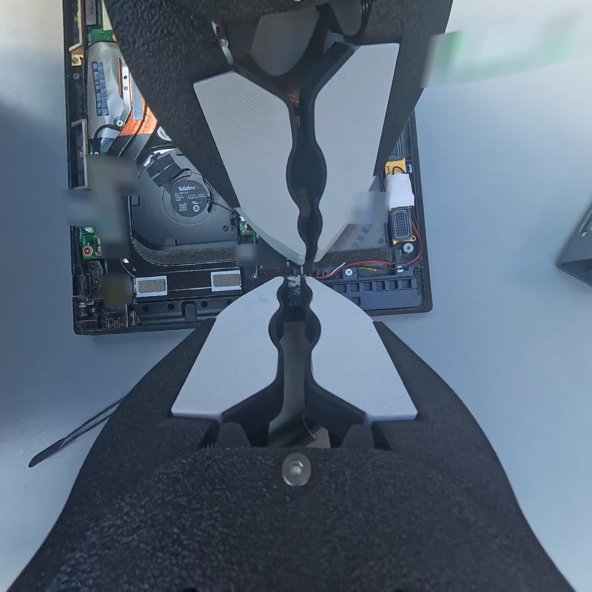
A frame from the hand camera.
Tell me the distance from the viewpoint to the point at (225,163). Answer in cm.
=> Depth: 8.7 cm.
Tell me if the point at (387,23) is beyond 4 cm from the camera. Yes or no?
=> Yes
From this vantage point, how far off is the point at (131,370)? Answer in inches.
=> Its depth is about 6.2 in.
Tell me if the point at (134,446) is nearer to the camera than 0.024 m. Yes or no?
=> No
